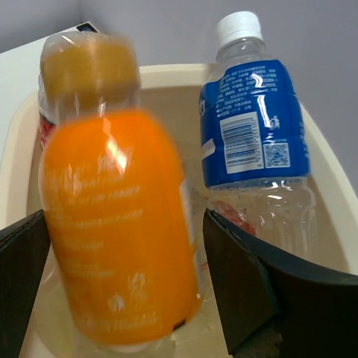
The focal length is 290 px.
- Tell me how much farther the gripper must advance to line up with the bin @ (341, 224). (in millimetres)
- 11mm
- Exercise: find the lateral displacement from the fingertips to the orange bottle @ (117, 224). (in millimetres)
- Left by 2mm
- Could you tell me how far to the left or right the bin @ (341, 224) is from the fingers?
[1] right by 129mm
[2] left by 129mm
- 1
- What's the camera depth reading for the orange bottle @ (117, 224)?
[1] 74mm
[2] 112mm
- 2
